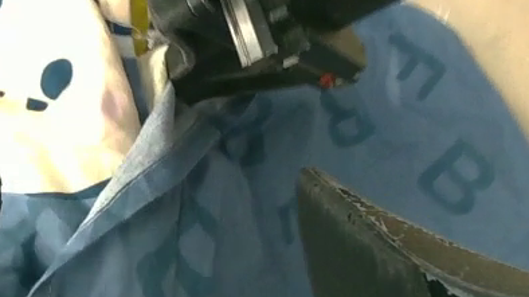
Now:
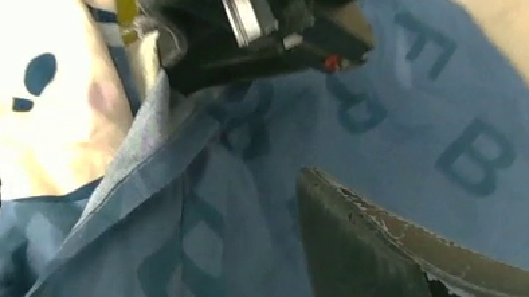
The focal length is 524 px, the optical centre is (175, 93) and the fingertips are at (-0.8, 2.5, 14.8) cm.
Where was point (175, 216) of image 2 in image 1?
[173, 218]
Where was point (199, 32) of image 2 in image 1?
[206, 51]
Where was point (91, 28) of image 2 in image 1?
[107, 40]
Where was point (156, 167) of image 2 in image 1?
[160, 172]
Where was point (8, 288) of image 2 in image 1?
[17, 275]
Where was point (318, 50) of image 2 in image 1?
[314, 69]
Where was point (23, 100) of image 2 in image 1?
[38, 101]
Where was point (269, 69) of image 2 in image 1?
[267, 83]
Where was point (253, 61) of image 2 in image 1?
[253, 76]
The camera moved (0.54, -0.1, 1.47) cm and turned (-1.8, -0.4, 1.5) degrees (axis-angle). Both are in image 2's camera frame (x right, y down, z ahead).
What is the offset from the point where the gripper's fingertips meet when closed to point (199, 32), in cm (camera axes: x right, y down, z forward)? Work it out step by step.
Same point in image 1: (206, 51)
Lens distortion: small
Without the rotation = (206, 51) rotated by (1.8, 0.4, -1.5) degrees = (208, 34)
Parallax in x = 208 - 199 = 9 px, too small to triangulate
Depth ≈ 15.0 cm
Right of the camera = (x - centre x) · depth / focal length = (199 - 175) · 15.0 / 524 = 0.7 cm
Down from the camera = (y - centre y) · depth / focal length = (32 - 93) · 15.0 / 524 = -1.7 cm
Offset = (right, down, depth) - fingertips = (0.7, -1.7, 15.0) - (-0.8, 2.5, 14.8) = (1.5, -4.2, 0.2) cm
If I closed now, would that point be between the fingertips? no
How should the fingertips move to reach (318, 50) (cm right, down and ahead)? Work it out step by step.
Same point in image 1: (314, 69)
Lens distortion: small
Without the rotation = (314, 69) rotated by (1.8, 0.4, -1.5) degrees = (317, 49)
Parallax in x = 317 - 318 = -1 px, too small to triangulate
Depth ≈ 15.7 cm
Right of the camera = (x - centre x) · depth / focal length = (318 - 175) · 15.7 / 524 = 4.3 cm
Down from the camera = (y - centre y) · depth / focal length = (50 - 93) · 15.7 / 524 = -1.3 cm
Offset = (right, down, depth) - fingertips = (4.3, -1.3, 15.7) - (-0.8, 2.5, 14.8) = (5.1, -3.8, 0.9) cm
If I closed now, would that point be between the fingertips? no
